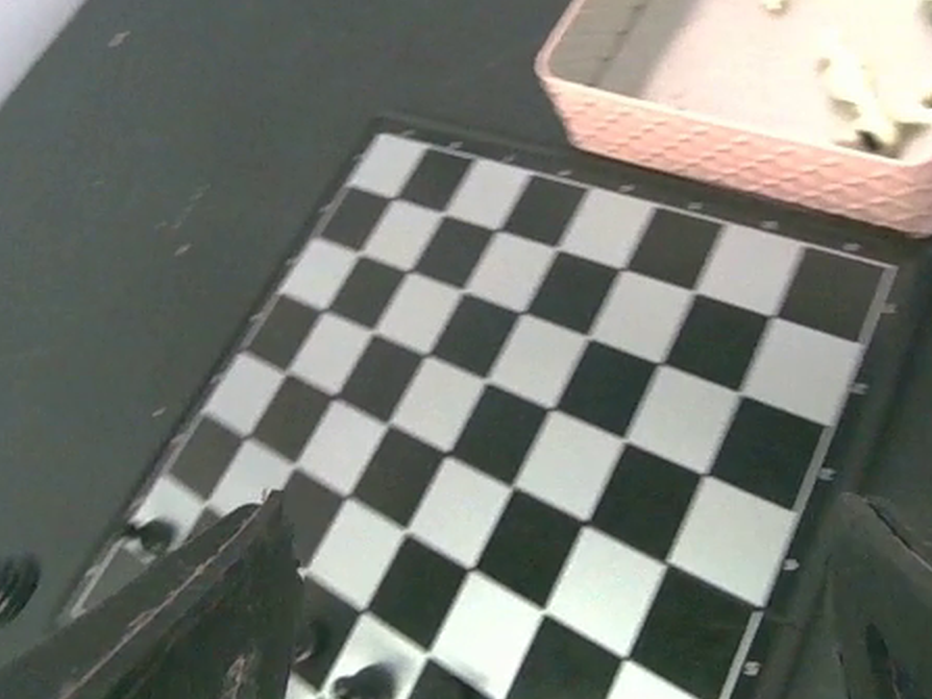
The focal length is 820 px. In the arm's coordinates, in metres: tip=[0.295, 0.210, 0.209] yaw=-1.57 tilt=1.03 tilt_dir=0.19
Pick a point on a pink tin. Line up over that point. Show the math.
Pink tin: pixel (755, 157)
Spot straight below the gripper: (749, 675)
Error right in the image ≈ 0.028 m
Error up in the image ≈ 0.178 m
Image right, in the arm's axes = (cos(yaw), sin(yaw)) = (cos(-1.57), sin(-1.57)) = (0.001, -1.000)
Image up, in the arm's axes = (-sin(yaw), cos(yaw)) = (1.000, 0.001)
Move = error right × image right + error up × image up = 0.028 × (0.001, -1.000) + 0.178 × (1.000, 0.001) = (0.178, -0.028) m
Goal = tip + move = (0.295, 0.210) + (0.178, -0.028) = (0.473, 0.182) m
Distance to move = √(0.178² + (-0.028)²) = 0.180 m
Lined up before the move (within 0.02 m)? 0.180 ≥ 0.02, so no
